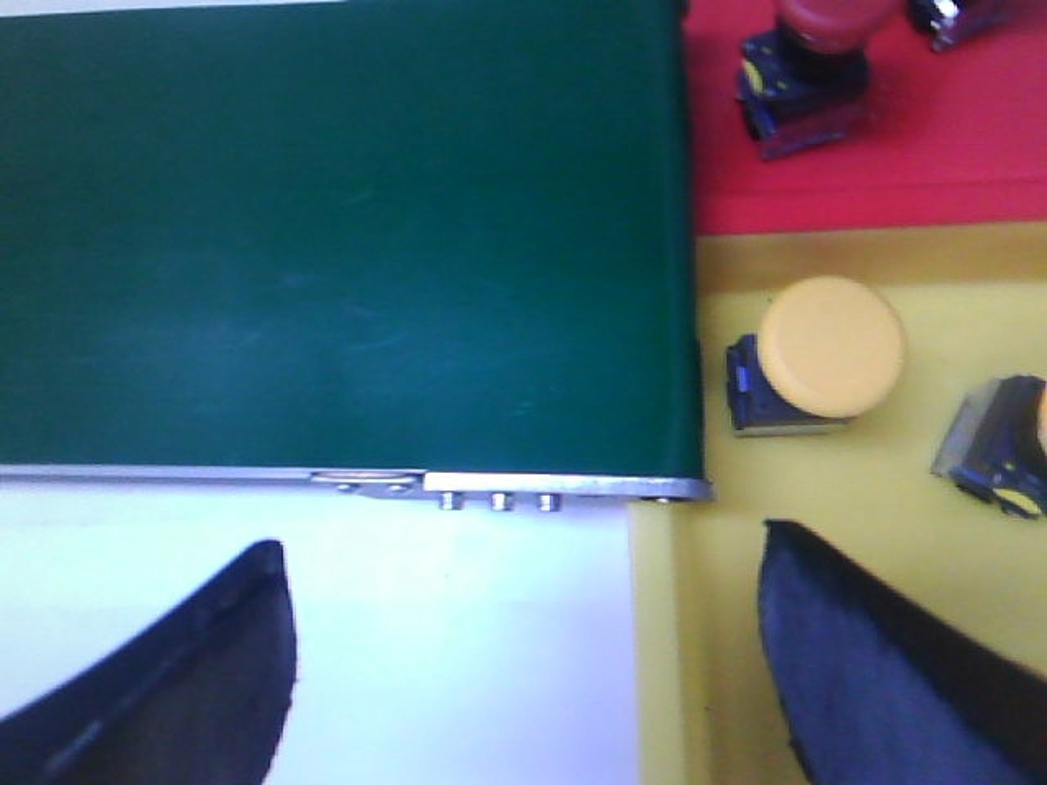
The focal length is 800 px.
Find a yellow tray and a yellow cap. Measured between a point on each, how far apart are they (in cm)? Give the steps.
Yellow tray: pixel (966, 287), depth ≈ 29.0 cm
Yellow cap: pixel (830, 339), depth ≈ 21.5 cm
Offset in the image plane ≈ 8.0 cm
Depth offset = 29.0 − 21.5 = 7.5 cm
Straight-line distance = √(offset in the image plane² + depth offset²) = √(8.0² + 7.5²) = 11.0 cm
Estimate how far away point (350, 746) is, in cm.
28.2
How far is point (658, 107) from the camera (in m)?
0.24
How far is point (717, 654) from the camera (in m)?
0.28
